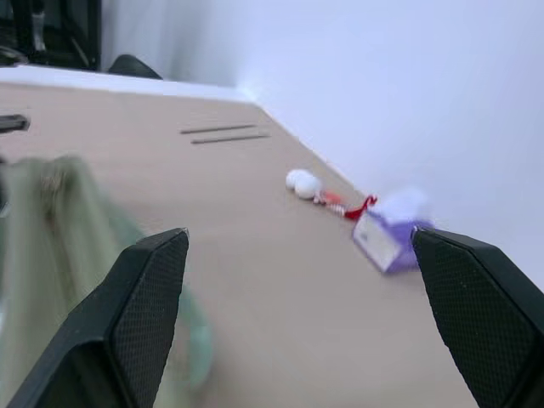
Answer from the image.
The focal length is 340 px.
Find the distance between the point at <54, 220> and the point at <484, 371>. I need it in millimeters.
216 mm

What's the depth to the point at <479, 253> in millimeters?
75 mm

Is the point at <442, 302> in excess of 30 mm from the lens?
yes

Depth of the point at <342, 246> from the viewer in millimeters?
534 mm

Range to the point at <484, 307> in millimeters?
69 mm

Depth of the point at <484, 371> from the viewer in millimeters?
69 mm

